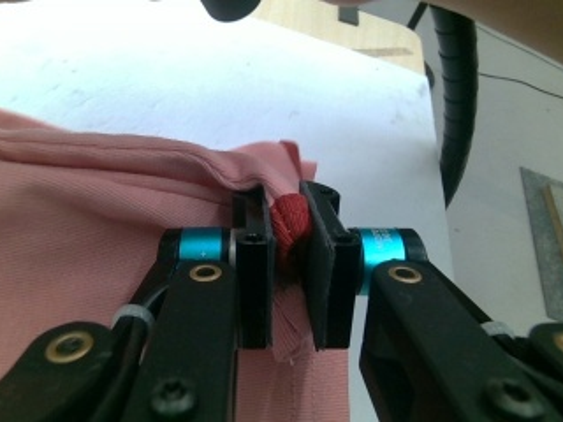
Query: Let me know the depth of point (342, 320). Answer in a sentence.
Result: I'd say 8.9 cm.
Query: How far is the cloth seen at (51, 229) from me, looking through this camera? Tell me briefly.
Result: 13.6 cm.
Query: Depth reading at point (287, 85)? Answer in a sentence.
Result: Its depth is about 26.7 cm.
Query: How far back from the lens is point (120, 85)? Answer in a sentence.
Result: Point (120, 85) sits about 22.7 cm away.
Query: camera distance: point (324, 88) less than point (437, 208)?
Result: nope
Query: Let me know the depth of point (500, 312). Tell me briefly.
Result: About 112.2 cm from the camera.
Query: Depth reading at point (410, 236)? Tell me briefly.
Result: 9.2 cm, roughly.
